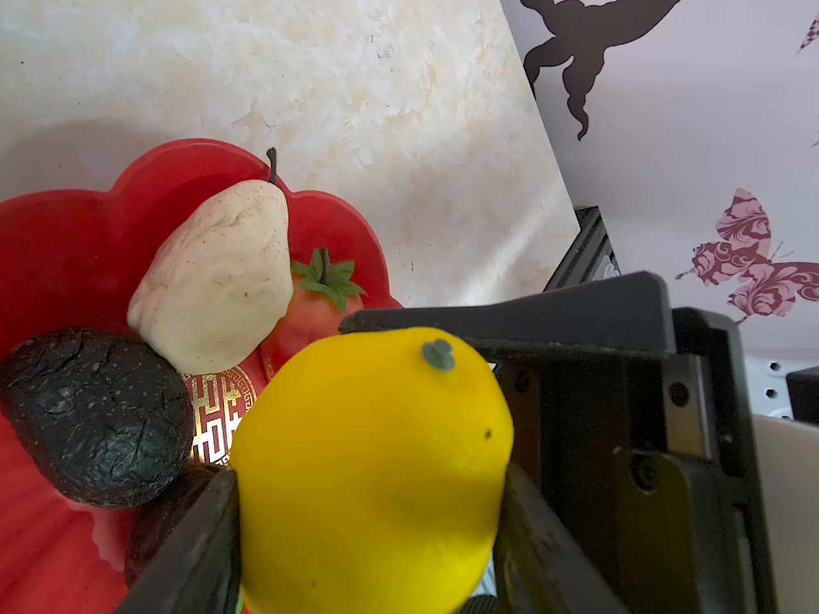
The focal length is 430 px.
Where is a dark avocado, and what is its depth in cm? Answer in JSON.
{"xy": [97, 418], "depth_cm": 15.9}
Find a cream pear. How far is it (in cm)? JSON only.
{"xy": [218, 277], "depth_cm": 18.3}
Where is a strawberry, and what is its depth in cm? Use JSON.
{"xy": [318, 310], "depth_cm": 22.9}
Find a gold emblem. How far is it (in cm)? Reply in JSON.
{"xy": [222, 411], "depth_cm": 24.2}
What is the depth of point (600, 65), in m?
0.569
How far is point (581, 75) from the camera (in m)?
0.588
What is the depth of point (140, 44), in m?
0.243
